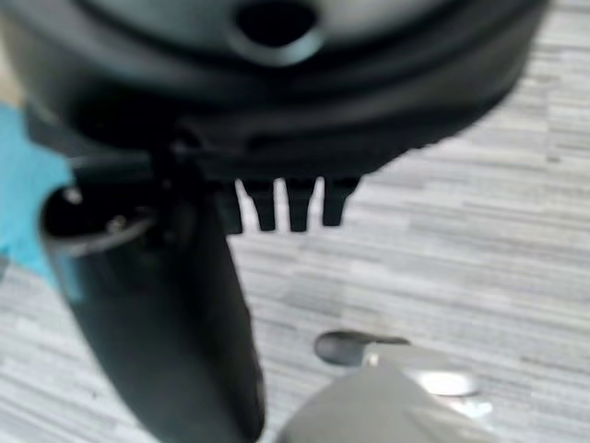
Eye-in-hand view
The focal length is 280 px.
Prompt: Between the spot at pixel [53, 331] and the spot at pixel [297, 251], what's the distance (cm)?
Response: 70.5

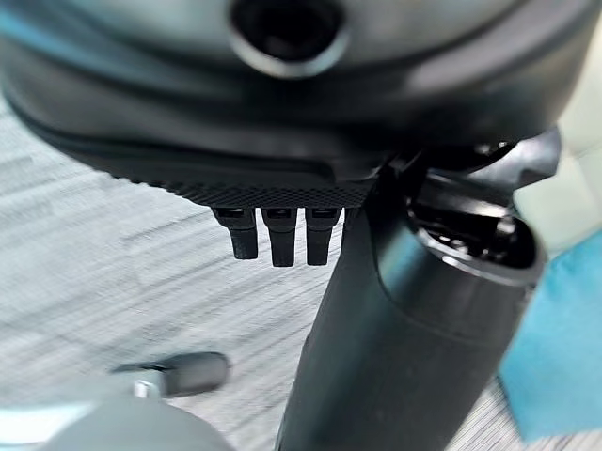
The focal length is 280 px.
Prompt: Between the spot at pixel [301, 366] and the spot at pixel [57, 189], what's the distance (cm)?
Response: 70.1

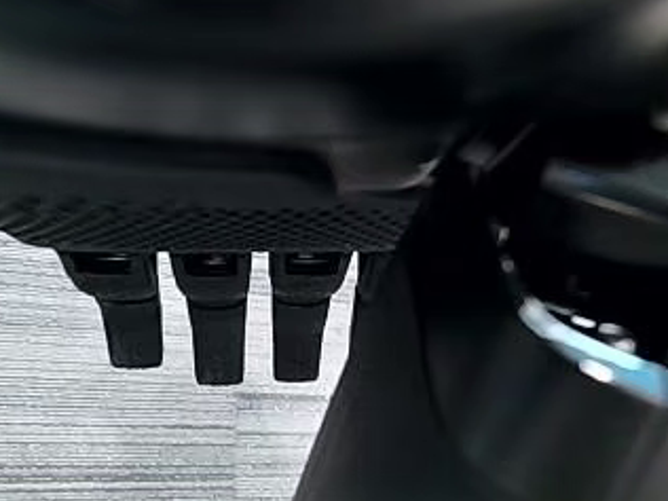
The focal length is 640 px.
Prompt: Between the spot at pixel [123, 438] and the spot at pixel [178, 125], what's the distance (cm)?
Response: 58.0

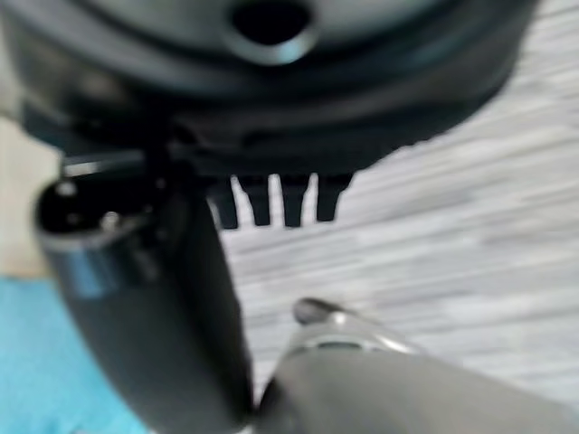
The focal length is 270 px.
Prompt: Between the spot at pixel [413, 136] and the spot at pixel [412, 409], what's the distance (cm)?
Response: 8.3

